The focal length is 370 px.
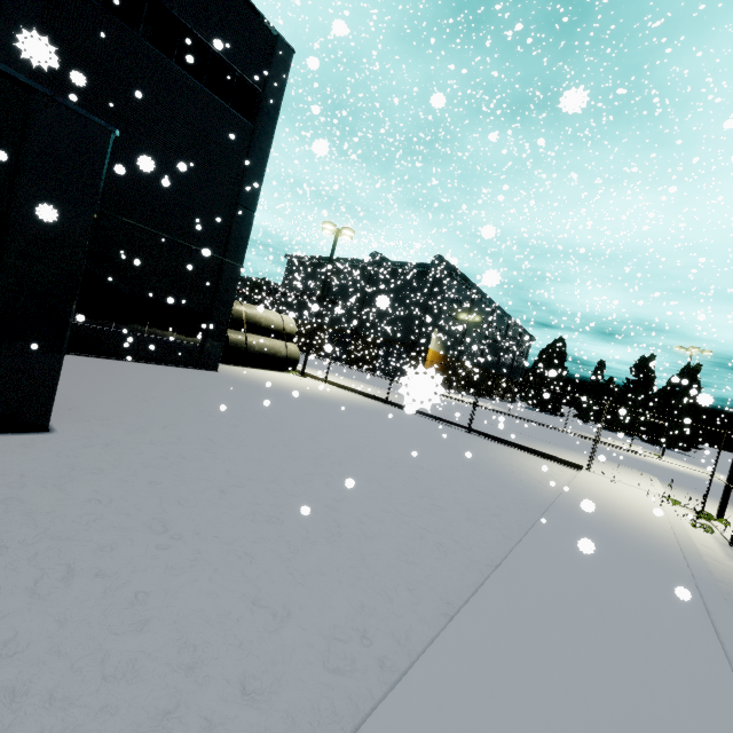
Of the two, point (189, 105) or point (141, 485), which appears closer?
point (141, 485)

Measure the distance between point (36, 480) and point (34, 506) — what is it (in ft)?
2.32

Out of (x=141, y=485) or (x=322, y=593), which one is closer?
(x=322, y=593)

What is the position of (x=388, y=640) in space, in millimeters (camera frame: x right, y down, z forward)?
(211, 2593, 3465)

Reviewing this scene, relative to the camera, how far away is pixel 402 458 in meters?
10.2

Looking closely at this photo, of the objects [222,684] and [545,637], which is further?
[545,637]

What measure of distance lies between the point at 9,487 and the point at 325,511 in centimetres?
396

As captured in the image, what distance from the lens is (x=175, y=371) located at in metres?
14.6

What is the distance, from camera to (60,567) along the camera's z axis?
10.9ft

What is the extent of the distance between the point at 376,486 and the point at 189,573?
434cm

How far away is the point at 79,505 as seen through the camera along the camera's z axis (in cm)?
432

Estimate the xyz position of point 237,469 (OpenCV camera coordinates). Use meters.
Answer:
(-2.31, 1.84, 6.57)

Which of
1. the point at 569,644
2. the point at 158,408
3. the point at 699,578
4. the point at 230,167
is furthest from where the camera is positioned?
the point at 230,167

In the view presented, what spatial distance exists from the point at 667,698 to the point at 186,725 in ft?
13.7

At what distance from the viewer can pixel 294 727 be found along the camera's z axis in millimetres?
2484

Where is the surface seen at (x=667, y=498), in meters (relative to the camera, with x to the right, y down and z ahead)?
(10.80, 4.75, 13.16)

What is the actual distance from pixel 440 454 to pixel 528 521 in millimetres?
4353

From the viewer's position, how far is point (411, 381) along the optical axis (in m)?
1.54

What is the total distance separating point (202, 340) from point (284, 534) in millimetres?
13755

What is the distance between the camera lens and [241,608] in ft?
11.1

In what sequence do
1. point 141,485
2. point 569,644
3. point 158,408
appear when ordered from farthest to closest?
1. point 158,408
2. point 141,485
3. point 569,644

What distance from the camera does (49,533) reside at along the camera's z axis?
3.74m

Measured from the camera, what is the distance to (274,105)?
16.5m
